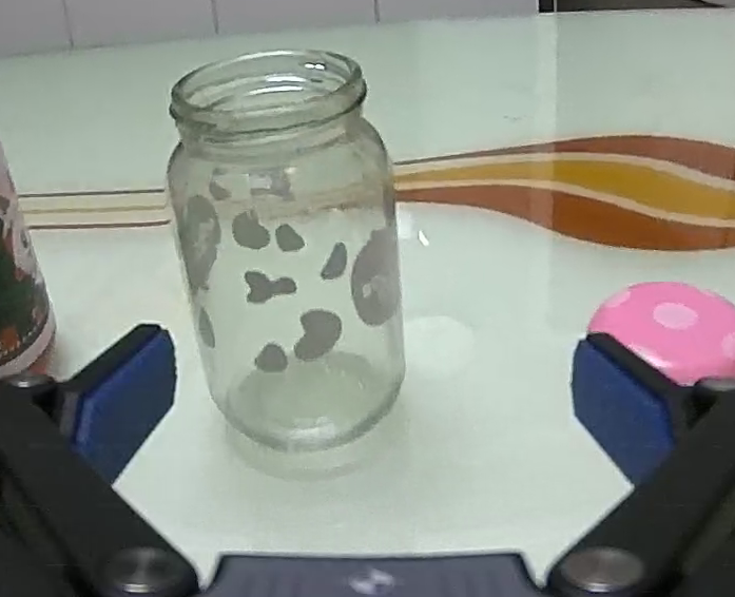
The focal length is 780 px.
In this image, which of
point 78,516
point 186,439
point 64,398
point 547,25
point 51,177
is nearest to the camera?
point 78,516

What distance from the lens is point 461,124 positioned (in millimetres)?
457

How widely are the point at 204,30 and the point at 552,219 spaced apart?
4.720ft

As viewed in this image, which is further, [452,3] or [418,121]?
[452,3]

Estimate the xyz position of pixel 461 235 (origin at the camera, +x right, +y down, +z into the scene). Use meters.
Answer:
(0.043, -0.028, 0.357)

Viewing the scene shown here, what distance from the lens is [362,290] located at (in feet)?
0.705

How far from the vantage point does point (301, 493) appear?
0.239 metres

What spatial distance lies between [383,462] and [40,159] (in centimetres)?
32.9

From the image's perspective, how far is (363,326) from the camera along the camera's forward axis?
0.221 metres

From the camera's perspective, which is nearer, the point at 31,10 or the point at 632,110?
the point at 632,110

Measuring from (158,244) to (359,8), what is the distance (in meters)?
1.342

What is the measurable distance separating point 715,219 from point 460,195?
127mm

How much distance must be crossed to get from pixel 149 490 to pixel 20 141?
0.335 m

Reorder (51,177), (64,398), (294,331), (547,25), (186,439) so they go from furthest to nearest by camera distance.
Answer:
(547,25) > (51,177) > (186,439) > (294,331) > (64,398)

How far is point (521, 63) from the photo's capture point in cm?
53.9

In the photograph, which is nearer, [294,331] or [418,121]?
[294,331]

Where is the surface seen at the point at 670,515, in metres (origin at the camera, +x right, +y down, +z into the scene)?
(0.028, 0.021, 0.068)

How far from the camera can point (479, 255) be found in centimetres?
34.2

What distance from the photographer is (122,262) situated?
0.356 metres

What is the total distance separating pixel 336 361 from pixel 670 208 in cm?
21.2

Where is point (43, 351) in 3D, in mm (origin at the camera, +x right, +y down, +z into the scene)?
(-122, 24, 280)

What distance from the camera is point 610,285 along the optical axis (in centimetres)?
31.5

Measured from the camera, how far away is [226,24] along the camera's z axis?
63.17 inches
